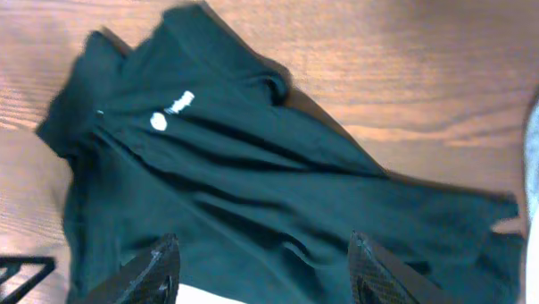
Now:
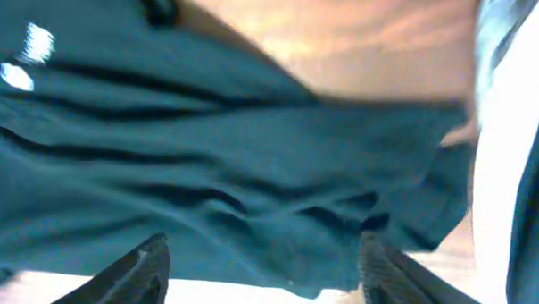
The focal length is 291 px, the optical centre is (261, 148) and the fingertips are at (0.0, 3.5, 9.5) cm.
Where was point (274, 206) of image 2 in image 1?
[336, 258]
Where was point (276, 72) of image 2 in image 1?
[355, 149]
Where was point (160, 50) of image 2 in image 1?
[269, 119]
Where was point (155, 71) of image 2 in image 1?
[262, 133]
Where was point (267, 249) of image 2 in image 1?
[326, 297]
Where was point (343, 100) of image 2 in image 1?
[408, 178]
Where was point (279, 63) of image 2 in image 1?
[359, 143]
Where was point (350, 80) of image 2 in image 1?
[414, 164]
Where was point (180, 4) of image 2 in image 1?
[291, 90]
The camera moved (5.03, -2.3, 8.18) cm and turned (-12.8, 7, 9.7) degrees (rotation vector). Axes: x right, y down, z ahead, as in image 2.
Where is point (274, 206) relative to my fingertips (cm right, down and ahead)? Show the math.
Match in image 1: (336, 258)
Lens distortion: small
Corrected for the turn = (336, 258) rotated by (12.8, -7, -9.7) degrees = (307, 177)
Disparity in x = 307 - 274 = 33 px
Pixels from centre = 307 - 261 = 46 px
Depth = (focal length · move right - pixels from centre · move ahead) / disparity = (291 · 5.03 - 46 · 8.18) / 33 = (1463.73 - 376.28) / 33 = 1087.45 / 33 = 33.0 cm
Right of the camera = (x - centre x) · depth / focal length = (274 - 261) · 33.0 / 291 = 1.5 cm
Down from the camera = (y - centre y) · depth / focal length = (206 - 148) · 33.0 / 291 = 6.6 cm
From the fingertips = (right, down, depth) - fingertips = (1.5, 6.6, 33.0) - (0.0, 3.5, 9.5) = (1.5, 3.1, 23.5) cm
Is that point where the fingertips would close? no
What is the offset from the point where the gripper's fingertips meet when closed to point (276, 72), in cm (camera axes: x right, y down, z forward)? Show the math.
Match in image 1: (355, 149)
Lens distortion: small
Corrected for the turn = (355, 149) rotated by (12.8, -7, -9.7) degrees = (313, 71)
Disparity in x = 313 - 276 = 37 px
Pixels from centre = 313 - 261 = 52 px
Depth = (focal length · move right - pixels from centre · move ahead) / disparity = (291 · 5.03 - 52 · 8.18) / 37 = (1463.73 - 425.36) / 37 = 1038.37 / 37 = 28.1 cm
Right of the camera = (x - centre x) · depth / focal length = (276 - 261) · 28.1 / 291 = 1.4 cm
Down from the camera = (y - centre y) · depth / focal length = (72 - 148) · 28.1 / 291 = -7.3 cm
From the fingertips = (right, down, depth) - fingertips = (1.4, -7.3, 28.1) - (0.0, 3.5, 9.5) = (1.4, -10.8, 18.6) cm
Is that point where the fingertips would close? no
